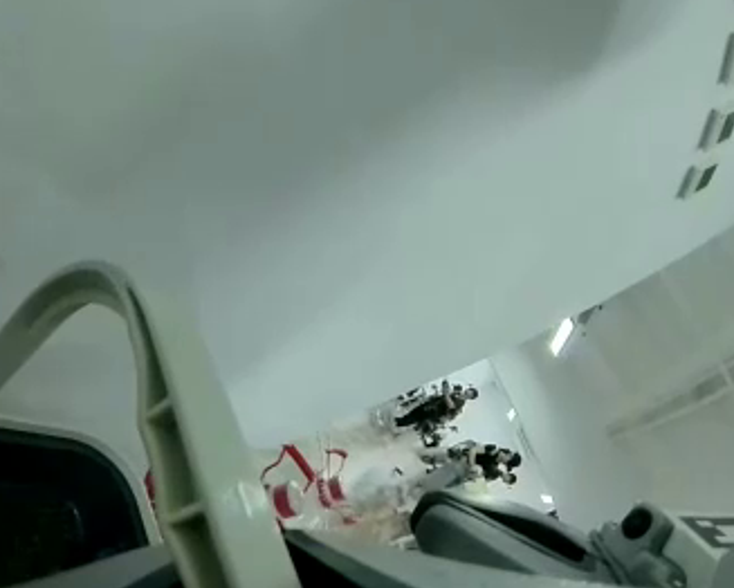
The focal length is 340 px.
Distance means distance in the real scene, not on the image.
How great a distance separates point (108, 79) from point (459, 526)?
12.46 inches

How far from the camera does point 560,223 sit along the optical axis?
52.5cm

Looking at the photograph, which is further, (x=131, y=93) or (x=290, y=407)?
(x=290, y=407)

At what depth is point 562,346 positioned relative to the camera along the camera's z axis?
5.299 metres

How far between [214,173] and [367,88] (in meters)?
0.139

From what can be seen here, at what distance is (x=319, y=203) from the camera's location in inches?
13.04

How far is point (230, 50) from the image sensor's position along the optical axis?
7.83 inches

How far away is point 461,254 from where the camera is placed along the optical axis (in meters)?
0.491

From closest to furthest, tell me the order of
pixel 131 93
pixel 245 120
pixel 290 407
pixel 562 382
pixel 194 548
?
pixel 194 548
pixel 131 93
pixel 245 120
pixel 290 407
pixel 562 382

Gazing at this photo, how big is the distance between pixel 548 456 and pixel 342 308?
6.099 meters

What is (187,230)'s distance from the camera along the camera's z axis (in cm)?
28.5

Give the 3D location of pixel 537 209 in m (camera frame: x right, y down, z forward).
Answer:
(0.235, -0.118, 0.479)

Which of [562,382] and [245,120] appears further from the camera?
[562,382]

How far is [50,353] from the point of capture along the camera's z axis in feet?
0.982

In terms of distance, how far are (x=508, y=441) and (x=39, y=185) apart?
6311 millimetres

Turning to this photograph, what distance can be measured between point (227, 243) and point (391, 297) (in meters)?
0.262

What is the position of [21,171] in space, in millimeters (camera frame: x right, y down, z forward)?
(-243, -110, 167)

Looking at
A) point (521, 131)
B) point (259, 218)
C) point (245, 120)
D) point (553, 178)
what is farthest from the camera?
point (553, 178)

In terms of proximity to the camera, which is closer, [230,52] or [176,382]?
[176,382]

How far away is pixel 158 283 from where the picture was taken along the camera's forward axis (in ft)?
1.023

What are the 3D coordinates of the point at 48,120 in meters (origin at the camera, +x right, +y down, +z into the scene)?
(-0.202, -0.135, 0.160)

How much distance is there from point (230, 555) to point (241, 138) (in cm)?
27.4

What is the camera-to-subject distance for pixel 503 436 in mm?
5422
